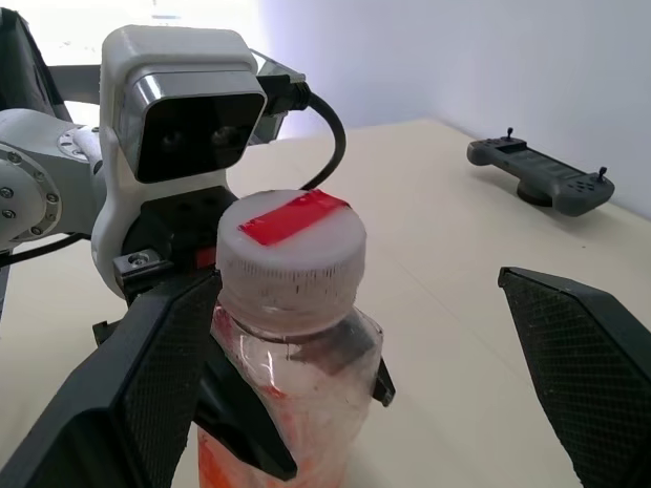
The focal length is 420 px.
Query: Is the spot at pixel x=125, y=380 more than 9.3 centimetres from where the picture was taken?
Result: Nope
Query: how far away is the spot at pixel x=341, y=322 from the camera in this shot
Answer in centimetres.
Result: 11.8 centimetres
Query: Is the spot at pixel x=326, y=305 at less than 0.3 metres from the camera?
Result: Yep
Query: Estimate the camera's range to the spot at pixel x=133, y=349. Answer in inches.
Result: 2.5 inches
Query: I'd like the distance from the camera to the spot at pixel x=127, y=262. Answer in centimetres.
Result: 14.8 centimetres
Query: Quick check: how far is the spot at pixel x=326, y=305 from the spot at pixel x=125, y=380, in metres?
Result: 0.059 metres
